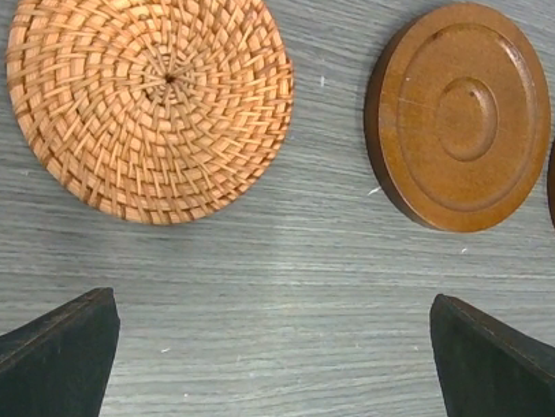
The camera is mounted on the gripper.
distance between the woven coaster at pixel column 152, row 77 and point column 306, row 294 (cm) = 11
measured depth of the woven coaster at pixel column 152, row 77 (cm) = 20
point column 306, row 294 depth (from camera) (cm) = 24
camera depth of point column 349, row 376 (cm) = 25
